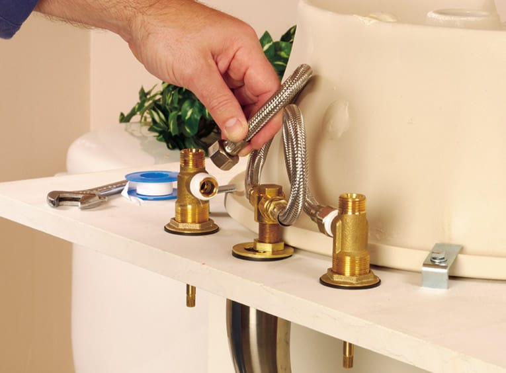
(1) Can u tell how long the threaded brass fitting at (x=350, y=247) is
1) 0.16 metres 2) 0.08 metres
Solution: 2) 0.08 metres
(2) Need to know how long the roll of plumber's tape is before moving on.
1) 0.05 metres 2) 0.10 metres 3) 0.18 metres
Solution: 1) 0.05 metres
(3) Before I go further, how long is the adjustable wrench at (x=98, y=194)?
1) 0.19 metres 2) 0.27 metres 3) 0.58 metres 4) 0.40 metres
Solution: 1) 0.19 metres
